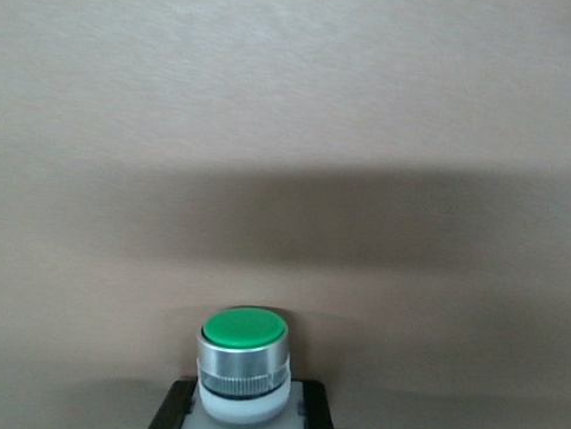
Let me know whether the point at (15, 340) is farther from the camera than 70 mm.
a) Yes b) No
a
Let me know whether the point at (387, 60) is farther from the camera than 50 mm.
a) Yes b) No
a
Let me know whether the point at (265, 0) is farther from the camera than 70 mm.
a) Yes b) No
a
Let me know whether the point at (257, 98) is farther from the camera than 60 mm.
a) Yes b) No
a
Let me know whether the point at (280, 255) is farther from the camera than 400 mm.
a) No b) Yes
a
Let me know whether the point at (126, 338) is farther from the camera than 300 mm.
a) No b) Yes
a
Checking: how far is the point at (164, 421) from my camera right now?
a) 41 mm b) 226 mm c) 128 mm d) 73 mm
c
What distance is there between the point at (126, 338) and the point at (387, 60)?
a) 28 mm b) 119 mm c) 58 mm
b
